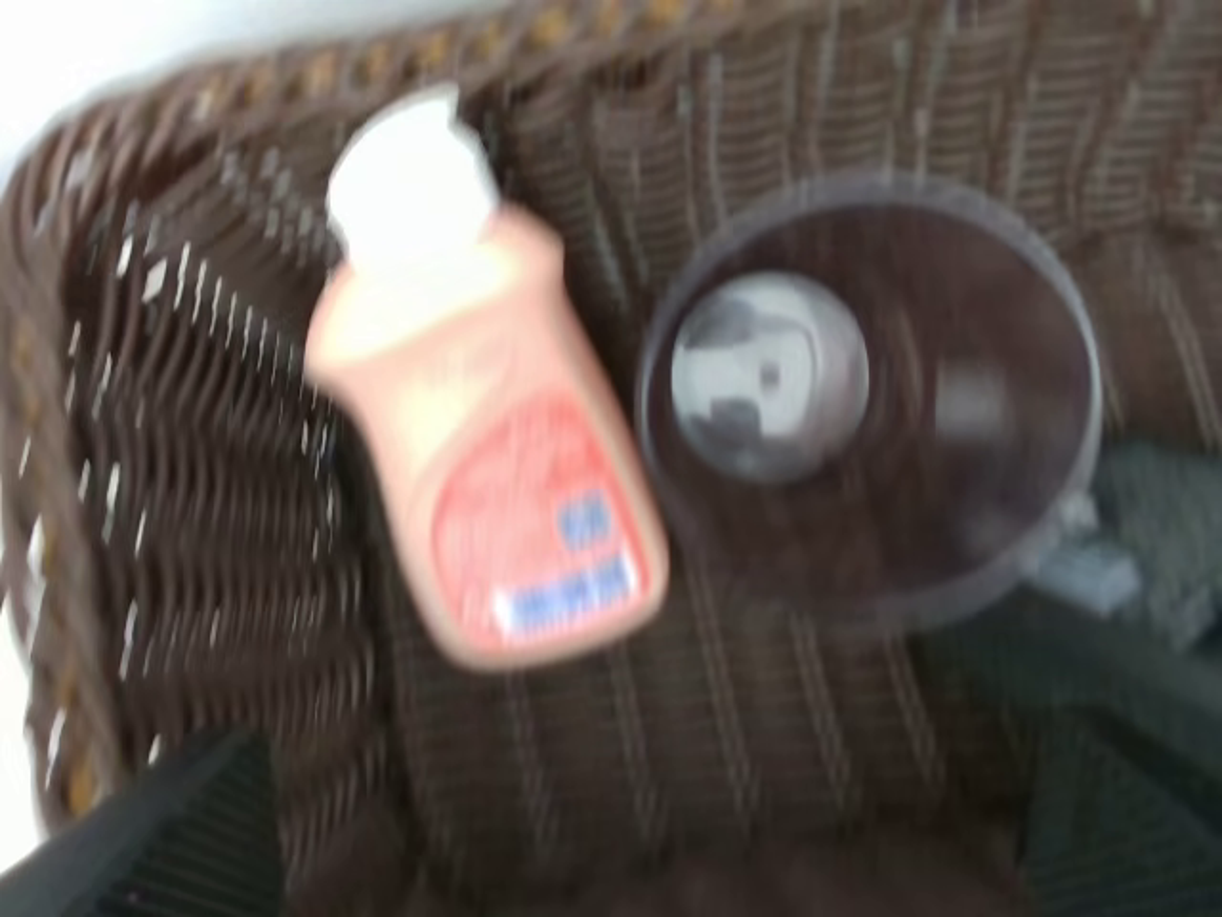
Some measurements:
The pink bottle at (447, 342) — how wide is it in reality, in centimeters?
around 4.5 centimeters
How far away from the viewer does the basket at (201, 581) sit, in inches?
around 8.4 inches
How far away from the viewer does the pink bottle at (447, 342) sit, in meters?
around 0.204 meters
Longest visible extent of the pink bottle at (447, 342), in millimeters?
around 110 millimeters
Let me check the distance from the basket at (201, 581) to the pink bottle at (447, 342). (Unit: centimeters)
around 6.4 centimeters
